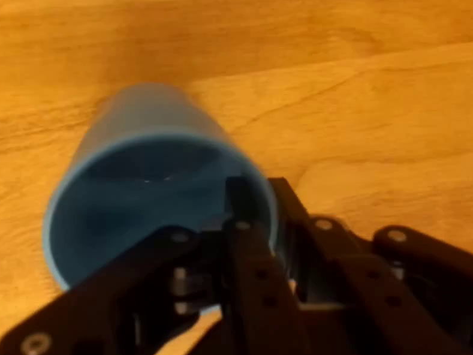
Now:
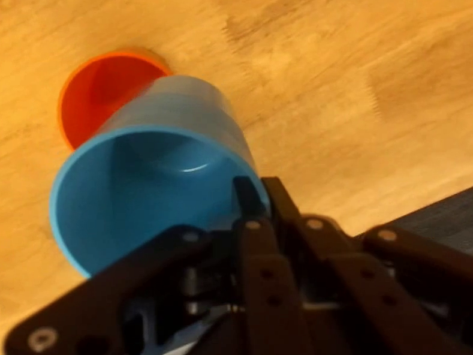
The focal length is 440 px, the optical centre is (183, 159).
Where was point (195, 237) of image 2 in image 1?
on the gripper
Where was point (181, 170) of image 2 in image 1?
moved
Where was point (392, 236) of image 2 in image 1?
on the gripper
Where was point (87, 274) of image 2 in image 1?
moved
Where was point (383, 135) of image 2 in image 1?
hidden
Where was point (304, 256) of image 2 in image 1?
on the gripper
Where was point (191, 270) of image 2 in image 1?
on the gripper
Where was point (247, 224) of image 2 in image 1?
on the gripper
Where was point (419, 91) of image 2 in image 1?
hidden
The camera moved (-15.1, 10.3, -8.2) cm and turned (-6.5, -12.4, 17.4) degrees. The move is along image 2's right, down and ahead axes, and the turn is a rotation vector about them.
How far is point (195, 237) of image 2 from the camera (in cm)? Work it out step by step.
Same point in image 1: it moves with the camera, so can't triangulate
Depth ≈ 11.9 cm
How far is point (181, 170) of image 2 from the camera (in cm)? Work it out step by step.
Same point in image 1: it moved, so can't triangulate
Depth ≈ 23.8 cm
